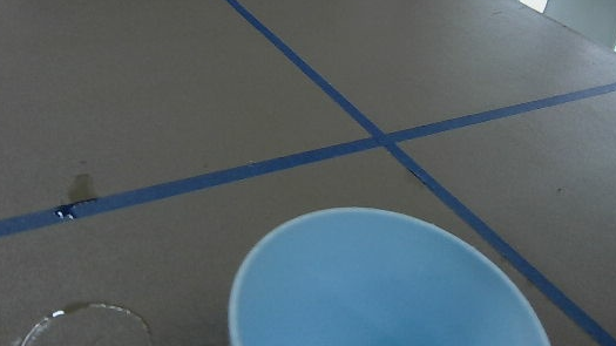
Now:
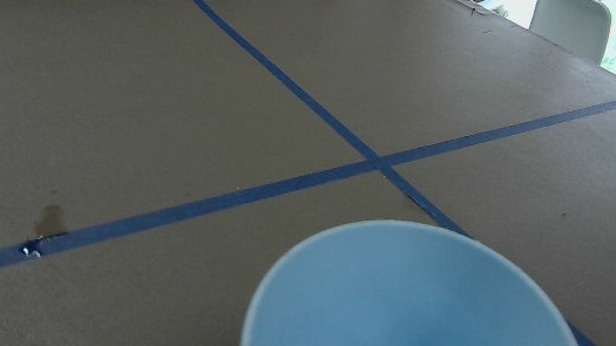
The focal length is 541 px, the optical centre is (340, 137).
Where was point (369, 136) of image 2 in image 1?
[375, 114]
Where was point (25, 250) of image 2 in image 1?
[60, 213]
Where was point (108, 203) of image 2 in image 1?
[132, 173]
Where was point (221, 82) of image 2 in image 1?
[235, 62]
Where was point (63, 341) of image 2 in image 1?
[96, 292]
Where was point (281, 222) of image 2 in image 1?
[290, 192]
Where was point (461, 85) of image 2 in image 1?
[467, 65]
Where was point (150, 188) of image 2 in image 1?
[170, 160]
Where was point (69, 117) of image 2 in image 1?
[95, 95]
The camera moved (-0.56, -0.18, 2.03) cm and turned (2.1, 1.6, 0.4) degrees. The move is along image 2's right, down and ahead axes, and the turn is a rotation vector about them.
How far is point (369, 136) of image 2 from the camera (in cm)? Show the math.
In image 1: (375, 114)
Lens distortion: small
Without the rotation = (375, 114) rotated by (-2.1, -1.6, -0.4) degrees = (360, 134)
Disparity in x = 360 - 369 = -9 px, too small to triangulate
Depth ~ 36.0 cm
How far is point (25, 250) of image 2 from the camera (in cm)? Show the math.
In image 1: (60, 213)
Lens distortion: small
Without the rotation = (60, 213) rotated by (-2.1, -1.6, -0.4) degrees = (39, 237)
Disparity in x = 39 - 25 = 14 px
Pixels from centre = 39 - 340 = -301 px
Depth = (focal length * move right - pixels from centre * move ahead) / disparity = (541 * (-0.56) - (-301) * 2.03) / 14 = (-302.96 - (-611.03)) / 14 = 308.07 / 14 = 22.0 cm
